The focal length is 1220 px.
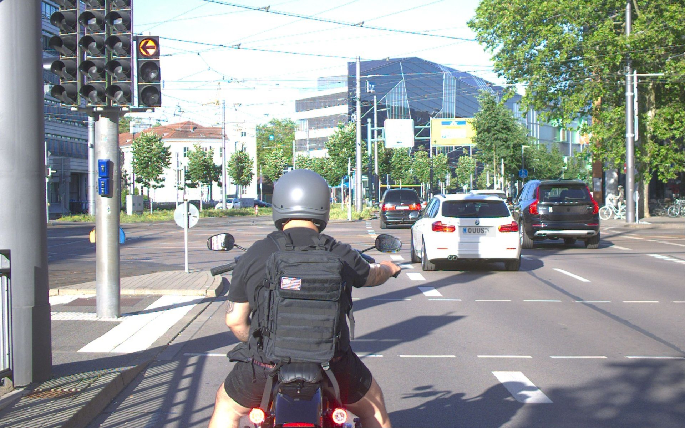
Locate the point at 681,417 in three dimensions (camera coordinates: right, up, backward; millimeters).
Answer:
(2373, -1436, -8502)

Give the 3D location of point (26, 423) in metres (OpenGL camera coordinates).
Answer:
(-1.91, -1.29, -7.44)

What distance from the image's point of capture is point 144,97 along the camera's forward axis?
13700 millimetres

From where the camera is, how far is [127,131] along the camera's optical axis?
14139 millimetres

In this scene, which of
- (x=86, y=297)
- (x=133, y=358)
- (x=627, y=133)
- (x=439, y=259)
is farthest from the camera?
(x=627, y=133)

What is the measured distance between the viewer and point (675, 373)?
34.0 feet

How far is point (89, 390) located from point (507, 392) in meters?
3.17

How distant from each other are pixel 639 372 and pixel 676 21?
52.6 meters

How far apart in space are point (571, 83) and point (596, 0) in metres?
6.22

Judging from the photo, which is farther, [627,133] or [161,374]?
[627,133]

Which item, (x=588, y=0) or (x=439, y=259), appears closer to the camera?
(x=439, y=259)

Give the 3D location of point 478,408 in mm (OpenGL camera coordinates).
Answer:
(992, -1418, -8774)

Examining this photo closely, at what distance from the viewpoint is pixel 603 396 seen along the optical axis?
927 cm

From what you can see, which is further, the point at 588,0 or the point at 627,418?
the point at 588,0

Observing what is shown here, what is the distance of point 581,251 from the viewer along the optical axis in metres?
29.6

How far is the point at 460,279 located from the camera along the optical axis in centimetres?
2082

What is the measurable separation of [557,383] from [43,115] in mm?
4517

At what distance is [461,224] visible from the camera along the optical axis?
2150 cm

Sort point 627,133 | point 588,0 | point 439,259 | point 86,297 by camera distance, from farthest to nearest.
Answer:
point 627,133, point 588,0, point 439,259, point 86,297

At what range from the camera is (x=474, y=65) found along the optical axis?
125 feet

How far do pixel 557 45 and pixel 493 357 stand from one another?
58.2 metres

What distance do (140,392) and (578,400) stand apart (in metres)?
3.29

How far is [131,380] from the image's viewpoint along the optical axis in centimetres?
928
